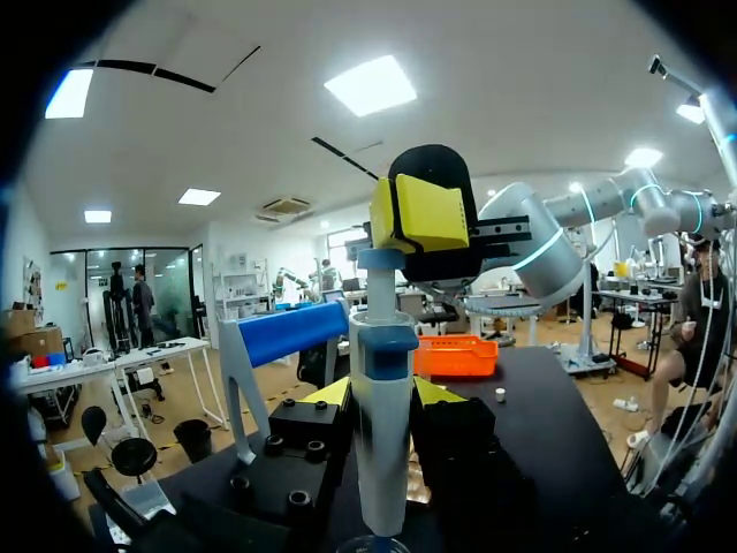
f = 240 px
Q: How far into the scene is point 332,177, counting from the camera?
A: The depth is 130.8 inches.
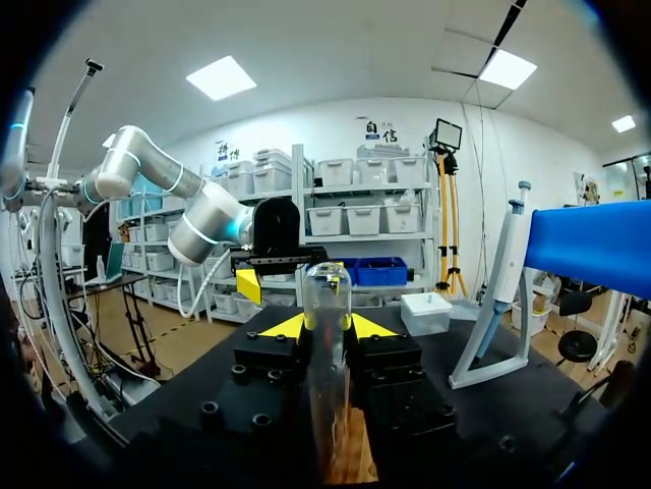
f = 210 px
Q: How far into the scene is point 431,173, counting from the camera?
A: The depth is 64.9 inches.
